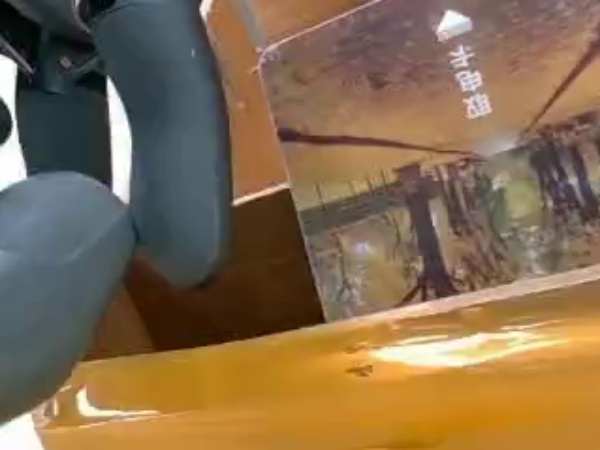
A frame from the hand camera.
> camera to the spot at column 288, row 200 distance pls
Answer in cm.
12.2 centimeters
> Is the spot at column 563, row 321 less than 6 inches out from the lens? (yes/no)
yes
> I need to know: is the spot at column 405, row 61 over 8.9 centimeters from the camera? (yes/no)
yes
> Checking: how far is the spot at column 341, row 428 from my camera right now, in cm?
9.8 centimeters
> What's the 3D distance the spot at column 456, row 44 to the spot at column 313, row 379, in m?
0.046 meters
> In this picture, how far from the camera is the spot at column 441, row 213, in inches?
4.4 inches
